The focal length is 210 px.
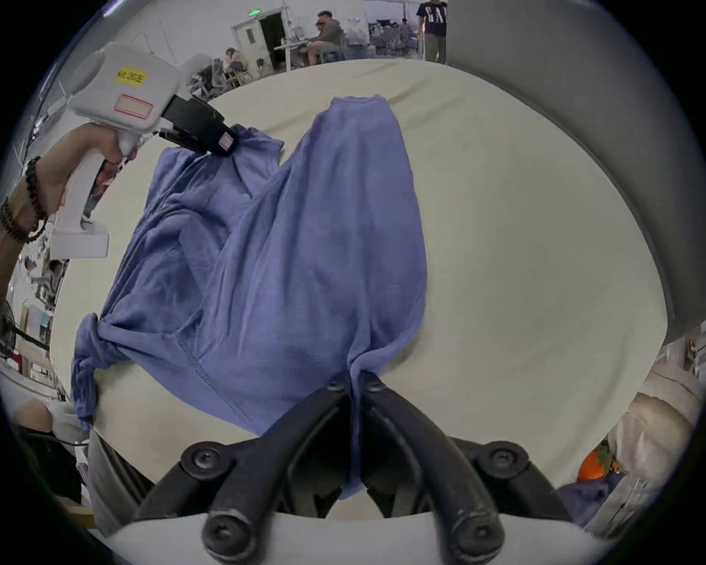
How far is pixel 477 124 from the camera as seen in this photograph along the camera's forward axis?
230 mm

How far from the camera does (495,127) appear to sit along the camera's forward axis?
0.750 feet

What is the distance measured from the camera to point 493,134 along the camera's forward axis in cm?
21.5
